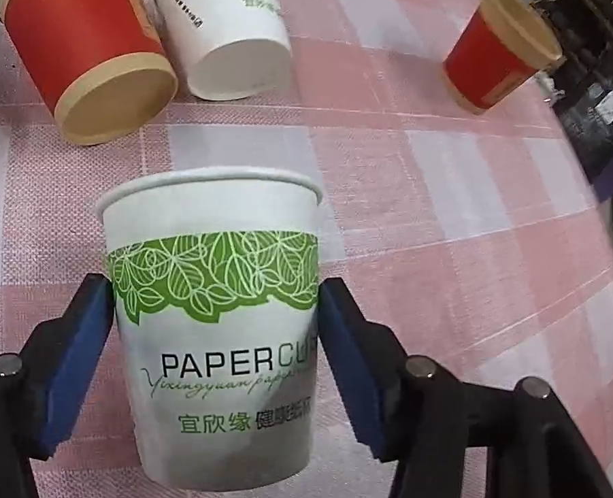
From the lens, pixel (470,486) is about 192 millimeters away.
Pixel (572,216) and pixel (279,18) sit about 311 millimeters from each other.
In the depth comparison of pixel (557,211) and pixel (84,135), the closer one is pixel (84,135).
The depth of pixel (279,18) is 179 millimeters.
